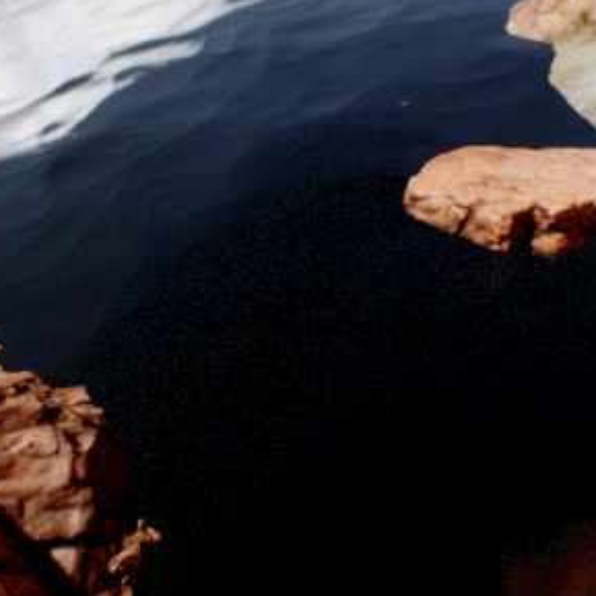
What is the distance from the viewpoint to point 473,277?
13.3 metres

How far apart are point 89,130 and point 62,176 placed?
3.53 m

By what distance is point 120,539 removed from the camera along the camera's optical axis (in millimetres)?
9408

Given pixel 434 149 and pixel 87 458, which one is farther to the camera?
pixel 434 149

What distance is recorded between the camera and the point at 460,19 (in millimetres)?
25171

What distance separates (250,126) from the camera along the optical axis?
20.7 m

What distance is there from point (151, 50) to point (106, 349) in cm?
2163

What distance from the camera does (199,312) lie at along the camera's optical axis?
535 inches

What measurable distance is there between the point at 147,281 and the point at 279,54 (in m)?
14.8

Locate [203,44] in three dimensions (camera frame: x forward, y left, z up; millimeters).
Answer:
(29177, 4382, 11635)

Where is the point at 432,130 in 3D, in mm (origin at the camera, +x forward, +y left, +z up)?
(18419, -3428, 4536)

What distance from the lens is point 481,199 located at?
14173mm

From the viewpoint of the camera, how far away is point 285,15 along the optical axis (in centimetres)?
3035

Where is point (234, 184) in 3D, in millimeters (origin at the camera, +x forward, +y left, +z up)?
(17822, 1811, 3130)

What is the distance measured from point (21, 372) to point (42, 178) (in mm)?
9694

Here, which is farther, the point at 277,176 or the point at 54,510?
the point at 277,176

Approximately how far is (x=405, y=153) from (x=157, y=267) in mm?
7108

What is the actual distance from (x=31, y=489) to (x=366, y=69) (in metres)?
18.5

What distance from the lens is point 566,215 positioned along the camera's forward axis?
44.1 feet

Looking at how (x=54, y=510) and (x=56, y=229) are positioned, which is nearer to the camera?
(x=54, y=510)

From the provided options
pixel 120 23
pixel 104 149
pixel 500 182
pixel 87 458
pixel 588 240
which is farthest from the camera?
pixel 120 23

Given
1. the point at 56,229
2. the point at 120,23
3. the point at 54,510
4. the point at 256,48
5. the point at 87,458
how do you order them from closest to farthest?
the point at 54,510
the point at 87,458
the point at 56,229
the point at 256,48
the point at 120,23

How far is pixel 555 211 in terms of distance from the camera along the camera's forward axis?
13.4 m
